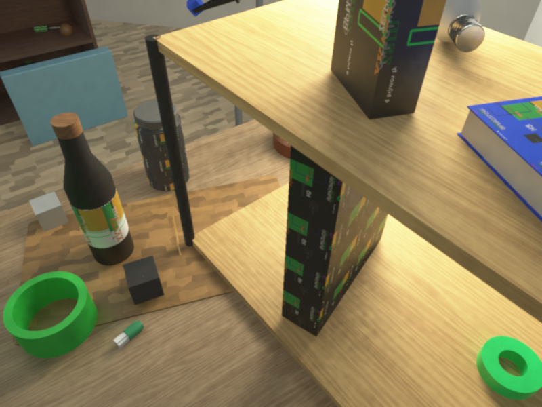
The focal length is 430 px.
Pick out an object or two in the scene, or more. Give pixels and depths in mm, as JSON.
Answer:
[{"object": "plug", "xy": [129, 334], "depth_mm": 537}, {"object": "cube", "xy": [143, 280], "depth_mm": 558}, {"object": "jar", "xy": [156, 145], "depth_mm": 671}]

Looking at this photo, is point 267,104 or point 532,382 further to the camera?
point 532,382

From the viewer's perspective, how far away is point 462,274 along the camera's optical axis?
0.607 metres

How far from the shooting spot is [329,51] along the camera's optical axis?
41.9 centimetres

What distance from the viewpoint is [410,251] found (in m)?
0.637

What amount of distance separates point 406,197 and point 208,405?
358 millimetres

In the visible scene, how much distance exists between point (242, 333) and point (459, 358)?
26.8 cm

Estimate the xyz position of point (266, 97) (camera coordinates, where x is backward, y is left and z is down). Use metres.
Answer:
(-0.355, 0.004, -0.088)

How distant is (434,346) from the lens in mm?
528

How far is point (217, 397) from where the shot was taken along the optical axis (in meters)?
0.495

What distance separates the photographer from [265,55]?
1.348ft

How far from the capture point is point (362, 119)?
1.090 feet

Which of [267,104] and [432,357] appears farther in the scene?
[432,357]

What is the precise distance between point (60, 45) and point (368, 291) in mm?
1950

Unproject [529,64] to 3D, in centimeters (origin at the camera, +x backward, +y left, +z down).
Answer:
(-40.3, -24.5, -13.1)

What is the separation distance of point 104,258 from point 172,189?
0.577ft

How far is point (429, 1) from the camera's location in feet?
0.906

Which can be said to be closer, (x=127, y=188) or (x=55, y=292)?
(x=55, y=292)
